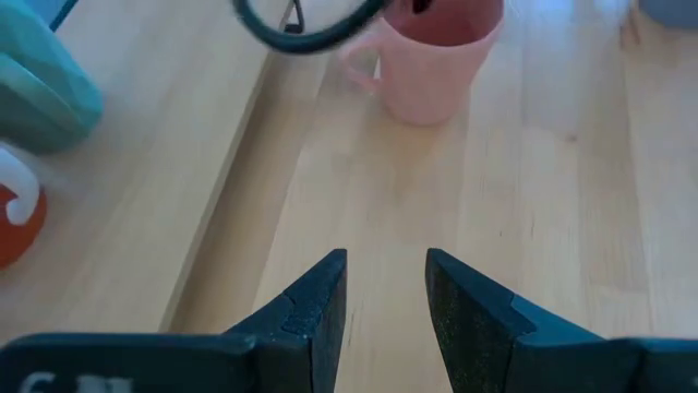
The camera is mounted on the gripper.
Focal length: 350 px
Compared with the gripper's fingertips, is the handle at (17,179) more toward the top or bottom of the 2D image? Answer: Top.
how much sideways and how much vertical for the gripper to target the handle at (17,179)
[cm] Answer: Left 18.2 centimeters / up 0.4 centimeters.
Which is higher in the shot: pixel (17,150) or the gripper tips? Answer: Pixel (17,150).
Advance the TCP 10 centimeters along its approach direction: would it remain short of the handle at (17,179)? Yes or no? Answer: No.
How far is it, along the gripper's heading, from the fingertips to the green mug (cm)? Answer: Around 11.8 centimeters.
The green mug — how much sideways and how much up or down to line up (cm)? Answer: Left 18.9 centimeters / up 4.3 centimeters.
